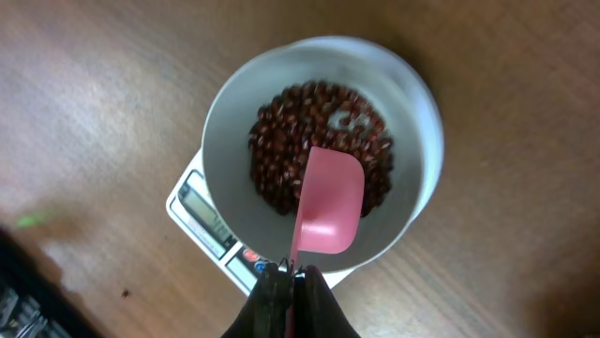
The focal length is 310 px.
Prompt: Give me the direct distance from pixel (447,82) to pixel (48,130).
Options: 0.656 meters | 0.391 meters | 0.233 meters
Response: 0.391 meters

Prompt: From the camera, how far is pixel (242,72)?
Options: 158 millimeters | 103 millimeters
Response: 158 millimeters

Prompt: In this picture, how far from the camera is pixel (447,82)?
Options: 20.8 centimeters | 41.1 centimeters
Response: 20.8 centimeters

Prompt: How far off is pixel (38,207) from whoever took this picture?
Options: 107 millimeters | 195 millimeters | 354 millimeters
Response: 354 millimeters

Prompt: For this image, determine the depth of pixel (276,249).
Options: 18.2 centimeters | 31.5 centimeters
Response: 18.2 centimeters

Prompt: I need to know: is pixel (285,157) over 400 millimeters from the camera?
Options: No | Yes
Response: No

